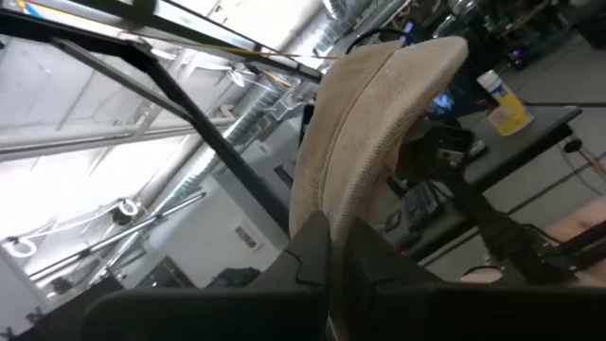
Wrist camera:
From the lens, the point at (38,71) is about two hundred eighteen centimetres away.
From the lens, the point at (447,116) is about one hundred twenty-one centimetres away.
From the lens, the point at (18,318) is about two hundred seven centimetres away.
